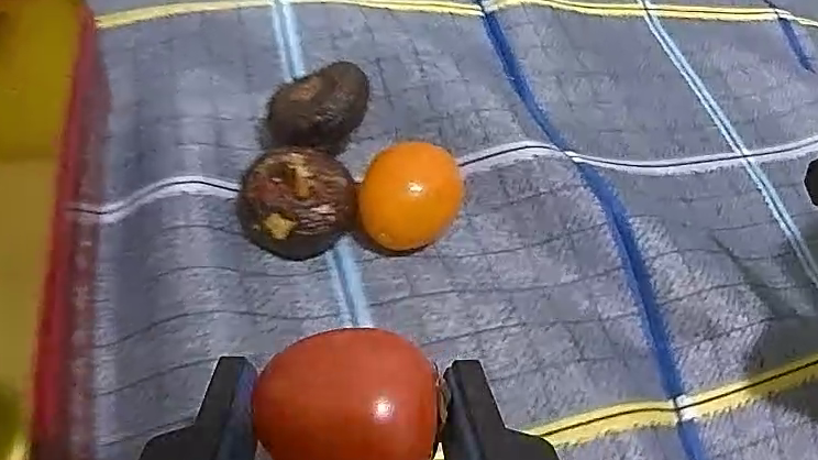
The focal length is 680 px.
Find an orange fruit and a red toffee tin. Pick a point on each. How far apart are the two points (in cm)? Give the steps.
Orange fruit: pixel (409, 197), depth ~ 21.8 cm
Red toffee tin: pixel (62, 251), depth ~ 17.5 cm
Gap across the image ~ 10.0 cm
Depth gap = 21.8 - 17.5 = 4.3 cm
Total distance = sqrt(gap across the image**2 + depth gap**2) = sqrt(10.0**2 + 4.3**2) = 10.9 cm
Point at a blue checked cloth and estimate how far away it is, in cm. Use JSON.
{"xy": [619, 139], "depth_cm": 27.5}
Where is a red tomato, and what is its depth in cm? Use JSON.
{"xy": [343, 412], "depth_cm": 10.4}
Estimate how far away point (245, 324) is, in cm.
21.1
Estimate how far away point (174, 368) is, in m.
0.198
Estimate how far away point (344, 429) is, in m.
0.103
